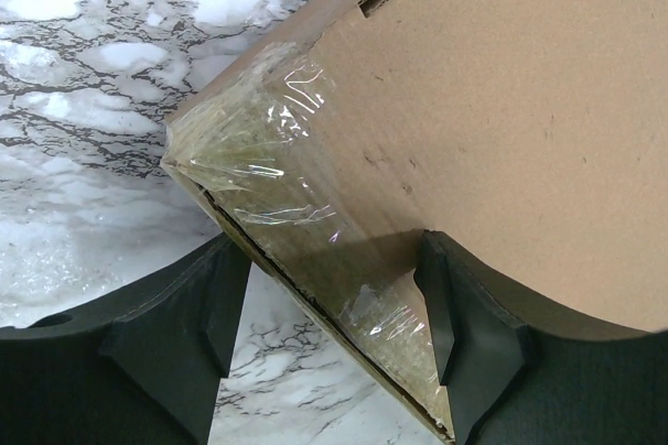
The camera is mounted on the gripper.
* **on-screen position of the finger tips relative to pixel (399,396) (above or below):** above
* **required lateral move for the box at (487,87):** right
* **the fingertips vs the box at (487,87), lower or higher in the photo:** lower
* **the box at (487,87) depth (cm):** 14
